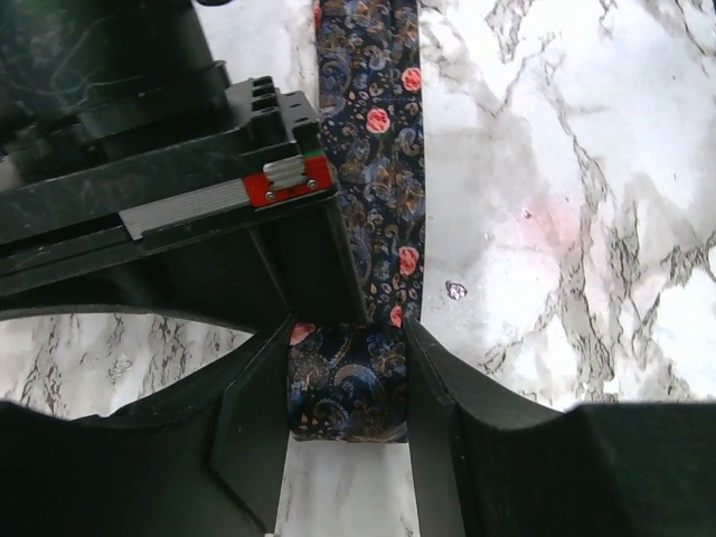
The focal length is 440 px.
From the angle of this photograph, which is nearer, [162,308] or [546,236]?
[162,308]

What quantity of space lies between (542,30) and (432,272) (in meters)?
0.143

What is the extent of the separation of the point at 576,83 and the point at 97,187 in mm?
220

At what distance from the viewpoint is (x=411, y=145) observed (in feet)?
0.651

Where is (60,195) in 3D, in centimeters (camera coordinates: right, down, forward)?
(-6.3, -1.6, 9.1)

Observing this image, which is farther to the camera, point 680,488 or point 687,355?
point 687,355

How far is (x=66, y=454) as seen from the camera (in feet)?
0.128

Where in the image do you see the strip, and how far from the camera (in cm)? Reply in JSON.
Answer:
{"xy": [375, 134], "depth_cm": 19.6}

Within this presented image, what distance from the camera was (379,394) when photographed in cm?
13.5

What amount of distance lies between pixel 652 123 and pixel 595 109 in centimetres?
2.9

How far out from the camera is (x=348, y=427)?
0.445ft

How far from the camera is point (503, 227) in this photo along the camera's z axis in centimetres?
19.7

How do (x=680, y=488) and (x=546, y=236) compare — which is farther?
(x=546, y=236)

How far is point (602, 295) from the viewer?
192mm

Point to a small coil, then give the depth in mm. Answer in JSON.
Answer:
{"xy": [348, 385], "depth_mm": 135}

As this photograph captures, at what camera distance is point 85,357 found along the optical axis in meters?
0.175

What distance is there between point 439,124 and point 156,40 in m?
0.142

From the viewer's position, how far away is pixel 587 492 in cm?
3.0

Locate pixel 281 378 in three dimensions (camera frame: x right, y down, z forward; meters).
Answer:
(-0.022, 0.029, 0.119)
